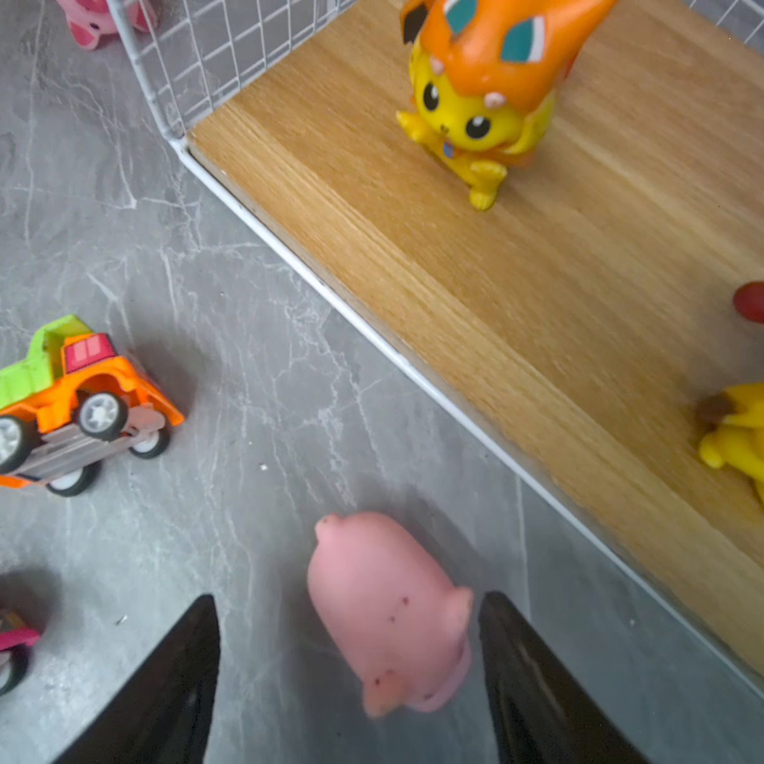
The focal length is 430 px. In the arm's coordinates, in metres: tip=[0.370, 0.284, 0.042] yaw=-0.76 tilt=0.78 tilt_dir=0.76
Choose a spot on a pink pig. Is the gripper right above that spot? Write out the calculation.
Pink pig: pixel (392, 608)
Going straight down, the gripper lands at: (344, 610)
Offset right in the image ≈ 0.011 m
Offset up in the image ≈ 0.000 m
Image right, in the arm's axes = (cos(yaw), sin(yaw)) = (cos(-0.76), sin(-0.76)) = (0.725, -0.689)
Image up, in the arm's axes = (-sin(yaw), cos(yaw)) = (0.689, 0.725)
Move = offset right * image right + offset up * image up = 0.011 * (0.725, -0.689) + 0.000 * (0.689, 0.725) = (0.008, -0.008) m
New position = tip + move = (0.370, 0.284) + (0.008, -0.008) = (0.378, 0.276) m
Length of the move = sqrt(0.008^2 + (-0.008)^2) = 0.011 m
Lined up (within 0.02 m)? 0.011 < 0.02, so yes
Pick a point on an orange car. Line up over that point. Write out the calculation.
Orange car: pixel (65, 409)
Going straight down, the gripper lands at: (344, 610)
Offset right in the image ≈ -0.067 m
Offset up in the image ≈ 0.041 m
Image right, in the arm's axes = (cos(yaw), sin(yaw)) = (cos(-0.76), sin(-0.76)) = (0.725, -0.689)
Image up, in the arm's axes = (-sin(yaw), cos(yaw)) = (0.689, 0.725)
Move = offset right * image right + offset up * image up = -0.067 * (0.725, -0.689) + 0.041 * (0.689, 0.725) = (-0.020, 0.076) m
New position = tip + move = (0.370, 0.284) + (-0.020, 0.076) = (0.350, 0.360) m
Length of the move = sqrt((-0.020)^2 + 0.076^2) = 0.079 m
Lined up to begin with (within 0.02 m)? 0.079 >= 0.02, so no
